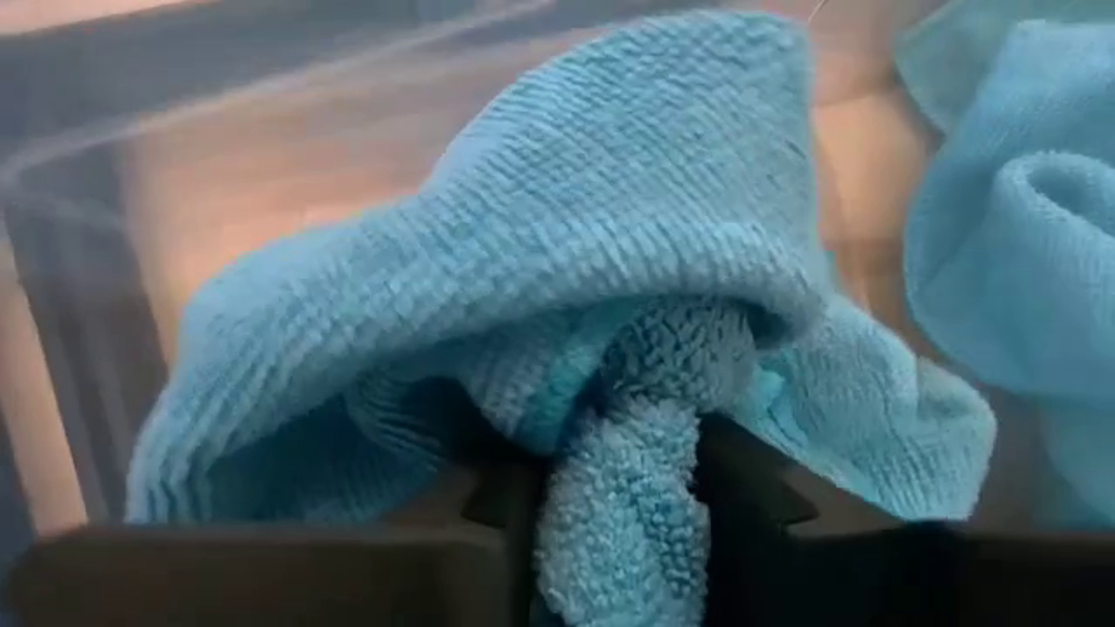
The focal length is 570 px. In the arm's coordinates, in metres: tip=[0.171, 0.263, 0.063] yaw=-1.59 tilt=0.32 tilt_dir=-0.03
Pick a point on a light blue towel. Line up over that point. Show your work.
Light blue towel: pixel (575, 262)
Where the gripper would land: (613, 416)
Offset right in the image ≈ -0.009 m
Offset up in the image ≈ 0.028 m
Image right, in the arm's axes = (cos(yaw), sin(yaw)) = (cos(-1.59), sin(-1.59)) = (-0.019, -1.000)
Image up, in the arm's axes = (-sin(yaw), cos(yaw)) = (1.000, -0.019)
Move = offset right · image right + offset up · image up = -0.009 · (-0.019, -1.000) + 0.028 · (1.000, -0.019) = (0.028, 0.008) m
Target = tip + move = (0.171, 0.263) + (0.028, 0.008) = (0.199, 0.271) m
Distance to move = √(0.028² + 0.008²) = 0.029 m
Lined up already (within 0.02 m)? 0.029 ≥ 0.02, so no
